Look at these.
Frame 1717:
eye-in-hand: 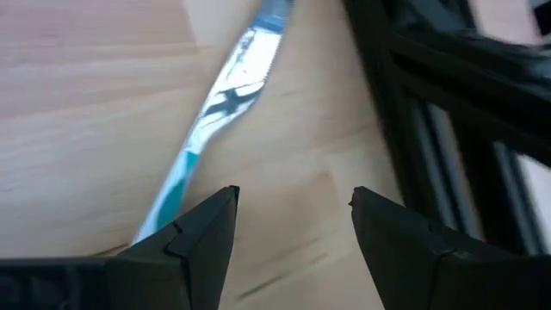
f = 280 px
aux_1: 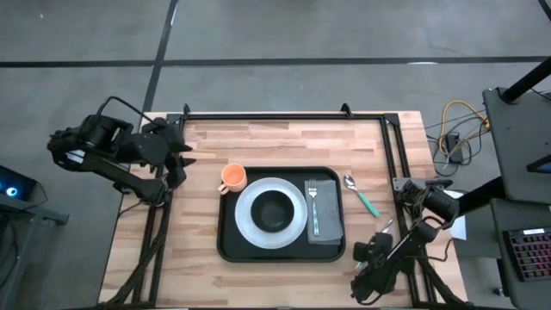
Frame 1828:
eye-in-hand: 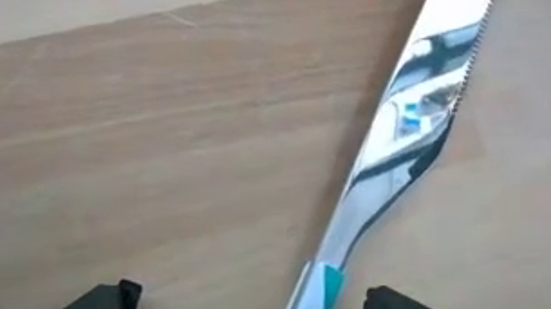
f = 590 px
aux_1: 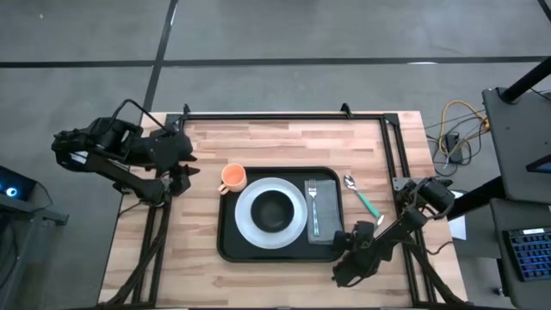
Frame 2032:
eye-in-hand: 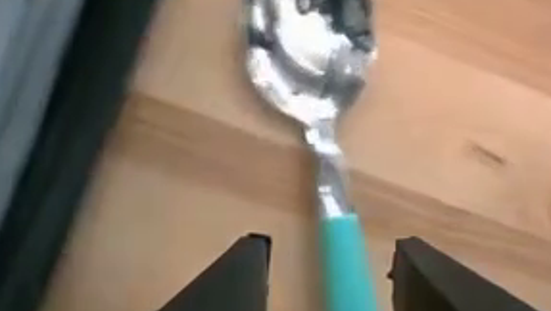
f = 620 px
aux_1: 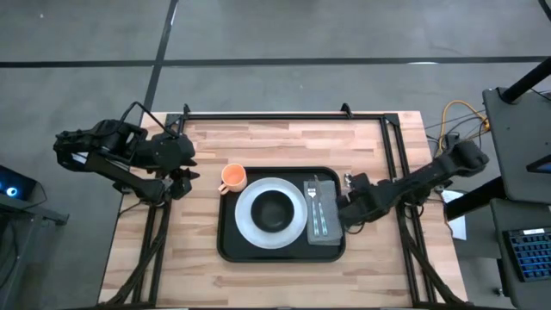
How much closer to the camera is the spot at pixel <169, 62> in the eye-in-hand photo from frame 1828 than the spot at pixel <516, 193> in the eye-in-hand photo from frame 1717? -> 1.6 inches
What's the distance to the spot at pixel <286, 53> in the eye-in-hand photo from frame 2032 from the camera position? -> ~7.0 inches
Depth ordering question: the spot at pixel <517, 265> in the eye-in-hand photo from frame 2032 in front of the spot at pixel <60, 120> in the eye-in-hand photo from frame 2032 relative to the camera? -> no
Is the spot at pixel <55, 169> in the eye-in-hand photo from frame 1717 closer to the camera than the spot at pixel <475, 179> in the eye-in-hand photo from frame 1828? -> yes
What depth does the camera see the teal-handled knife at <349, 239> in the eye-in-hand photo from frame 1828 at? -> ~4.1 inches
